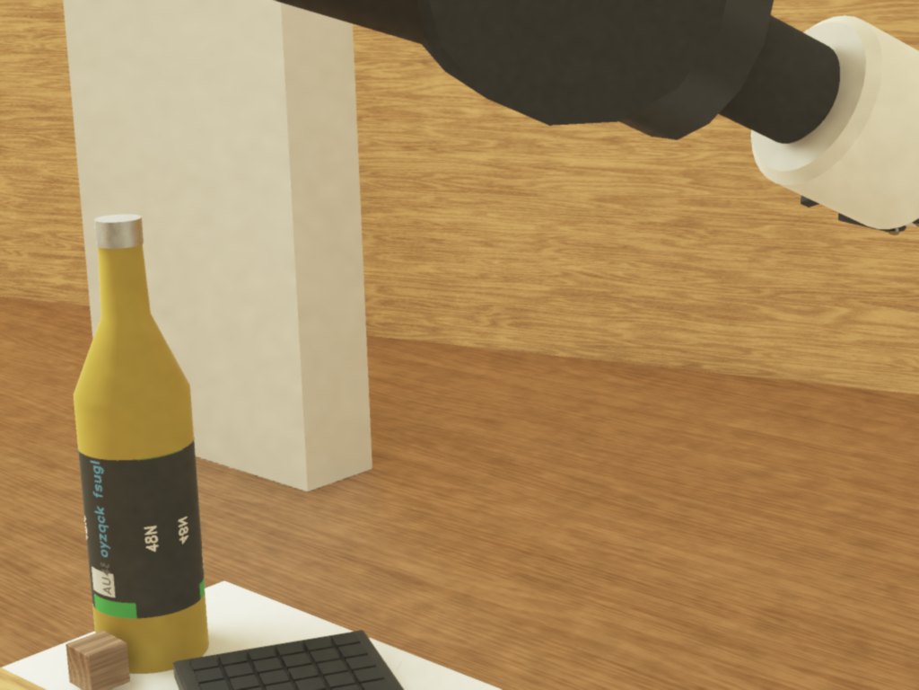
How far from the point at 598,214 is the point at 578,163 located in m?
0.139

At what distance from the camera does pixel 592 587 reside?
2753 millimetres

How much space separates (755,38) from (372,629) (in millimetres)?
2145

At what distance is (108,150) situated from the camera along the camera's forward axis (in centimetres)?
349.3

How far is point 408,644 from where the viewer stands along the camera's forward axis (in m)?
2.552

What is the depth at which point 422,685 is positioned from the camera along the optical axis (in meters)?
1.046

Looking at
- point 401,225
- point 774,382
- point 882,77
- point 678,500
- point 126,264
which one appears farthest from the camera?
point 401,225

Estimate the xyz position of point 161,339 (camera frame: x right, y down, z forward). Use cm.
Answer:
(-19.5, -0.4, 105.1)

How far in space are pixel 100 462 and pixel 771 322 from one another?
120.93 inches

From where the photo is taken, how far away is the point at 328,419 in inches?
128.66

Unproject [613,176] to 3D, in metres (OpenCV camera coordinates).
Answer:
(0.388, -0.424, 4.052)

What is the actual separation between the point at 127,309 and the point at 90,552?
16.8 centimetres

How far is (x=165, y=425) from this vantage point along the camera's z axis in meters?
1.041

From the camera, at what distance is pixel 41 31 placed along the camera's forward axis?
4828 mm

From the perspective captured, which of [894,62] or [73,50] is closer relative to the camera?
[894,62]

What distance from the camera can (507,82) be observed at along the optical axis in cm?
51.3

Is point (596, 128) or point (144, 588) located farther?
point (596, 128)
